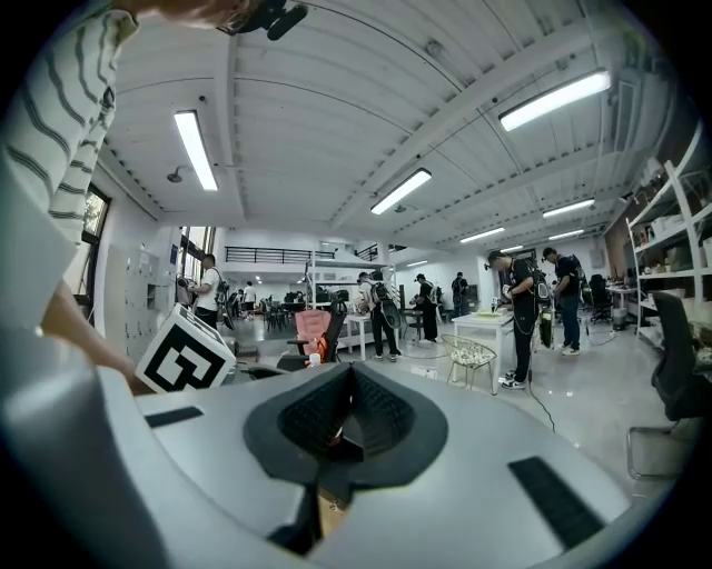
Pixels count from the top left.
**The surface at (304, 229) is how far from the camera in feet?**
It's 11.5 ft away.

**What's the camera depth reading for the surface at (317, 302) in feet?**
10.0 ft or so.

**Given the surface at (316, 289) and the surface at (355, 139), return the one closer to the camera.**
Looks like the surface at (355, 139).

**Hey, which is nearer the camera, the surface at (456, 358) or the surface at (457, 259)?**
Looks like the surface at (456, 358).

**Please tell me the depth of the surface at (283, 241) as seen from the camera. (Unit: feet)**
The surface at (283, 241) sits about 15.0 ft away.

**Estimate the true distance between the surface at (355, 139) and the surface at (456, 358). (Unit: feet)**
About 8.4 ft, straight-line.

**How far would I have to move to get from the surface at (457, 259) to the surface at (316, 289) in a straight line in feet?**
The distance is about 12.5 ft.

